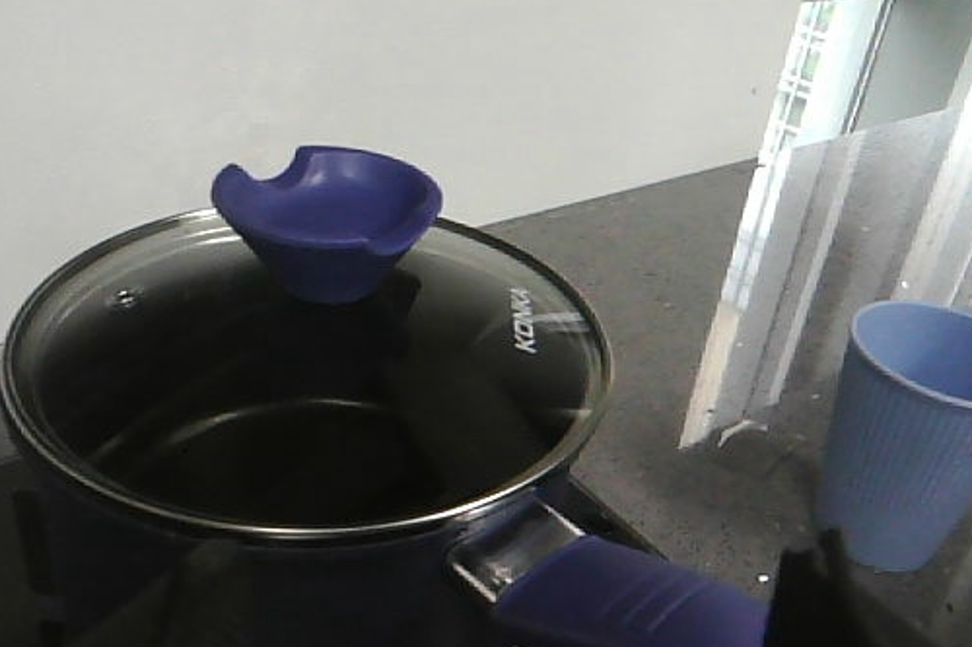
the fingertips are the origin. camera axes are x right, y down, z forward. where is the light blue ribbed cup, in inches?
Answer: (6.5, 0.6, 10.9)
